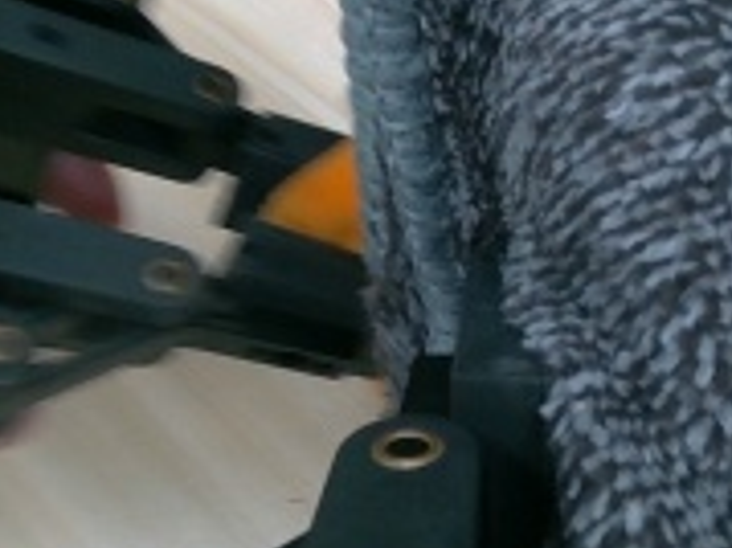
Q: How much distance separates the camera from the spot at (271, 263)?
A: The spot at (271, 263) sits about 134 millimeters away.
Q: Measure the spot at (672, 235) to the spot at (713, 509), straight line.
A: About 23 millimeters, straight-line.
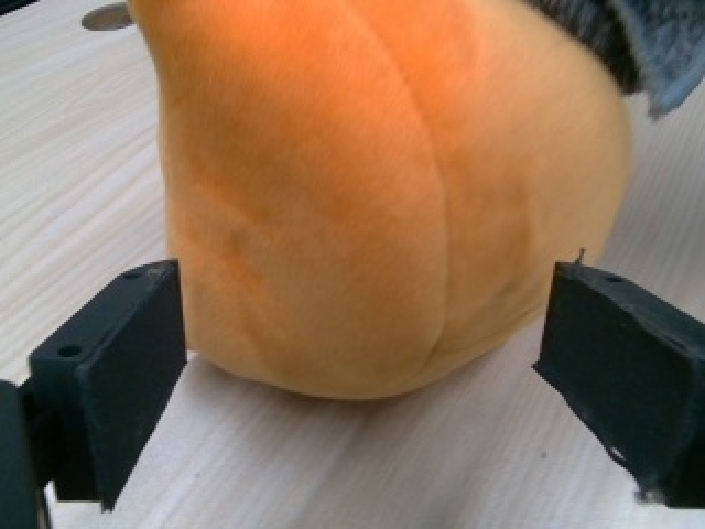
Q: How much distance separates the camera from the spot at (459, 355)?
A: The spot at (459, 355) sits about 113 millimeters away.
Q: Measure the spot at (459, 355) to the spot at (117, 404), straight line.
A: About 75 millimeters, straight-line.
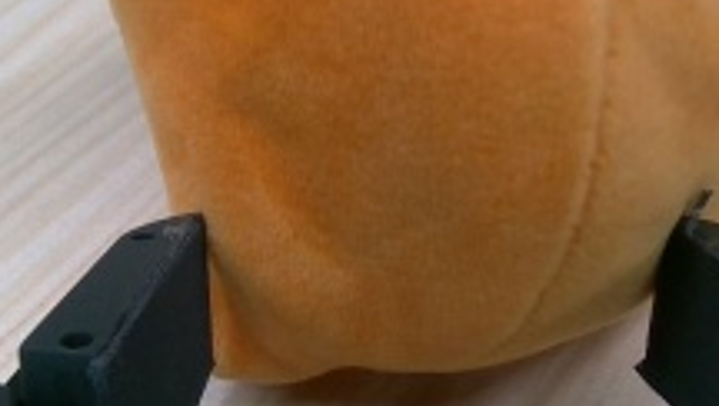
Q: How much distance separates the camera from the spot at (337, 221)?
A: The spot at (337, 221) sits about 84 millimeters away.
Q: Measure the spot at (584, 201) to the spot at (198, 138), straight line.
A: About 46 millimeters, straight-line.
